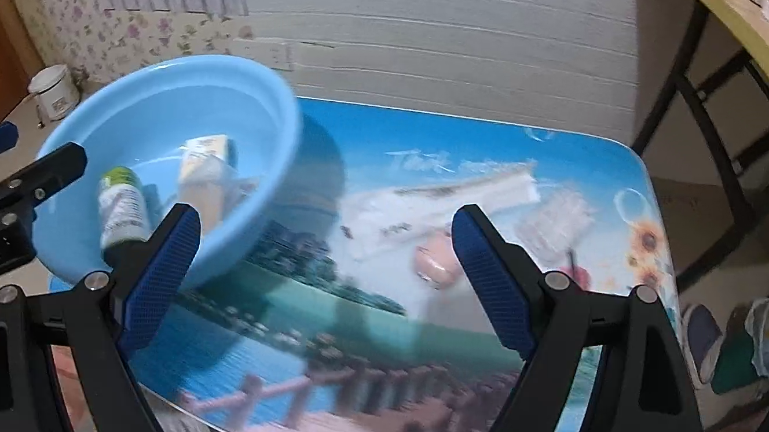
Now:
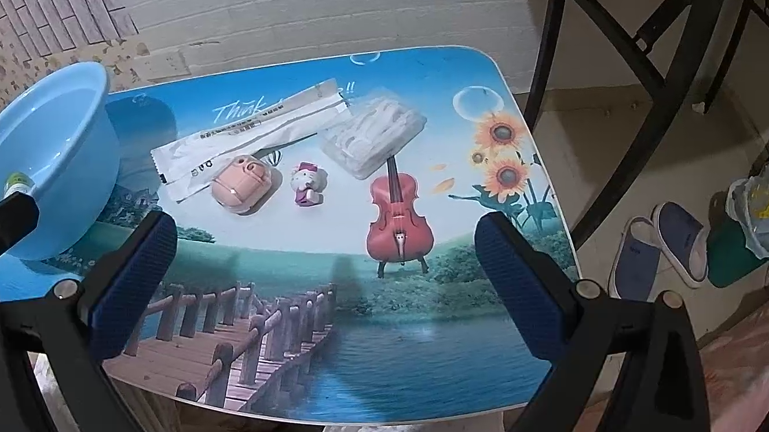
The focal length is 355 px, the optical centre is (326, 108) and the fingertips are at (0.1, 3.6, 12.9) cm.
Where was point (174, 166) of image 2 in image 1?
[360, 219]
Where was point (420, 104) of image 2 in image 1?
[590, 198]
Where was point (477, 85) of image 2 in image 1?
[632, 188]
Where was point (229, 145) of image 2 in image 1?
[427, 209]
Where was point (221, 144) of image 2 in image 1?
[420, 207]
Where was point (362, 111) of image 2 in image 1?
[551, 198]
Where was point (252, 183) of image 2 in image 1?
[458, 260]
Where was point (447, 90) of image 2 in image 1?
[610, 188]
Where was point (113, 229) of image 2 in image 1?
[264, 274]
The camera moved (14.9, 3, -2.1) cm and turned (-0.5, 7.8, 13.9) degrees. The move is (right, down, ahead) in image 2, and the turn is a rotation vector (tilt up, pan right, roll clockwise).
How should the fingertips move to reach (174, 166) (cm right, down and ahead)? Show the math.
In image 1: (360, 219)
Lens distortion: too large to triangulate
Depth ≈ 29.7 cm
Right of the camera ≈ -13.8 cm
Down from the camera ≈ 5.2 cm
Offset = (right, down, depth) - fingertips = (-13.8, 5.2, 29.7) - (0.1, 3.6, 12.9) = (-13.9, 1.6, 16.8) cm
Would the fingertips close on that exact spot? no
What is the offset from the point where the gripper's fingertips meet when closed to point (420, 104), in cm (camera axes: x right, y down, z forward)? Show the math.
In image 1: (590, 198)
Lens distortion: too large to triangulate
Depth ≈ 32.8 cm
Right of the camera ≈ 8.9 cm
Down from the camera ≈ -0.3 cm
Offset = (right, down, depth) - fingertips = (8.9, -0.3, 32.8) - (0.1, 3.6, 12.9) = (8.8, -3.9, 19.9) cm
Would the fingertips close on that exact spot? no
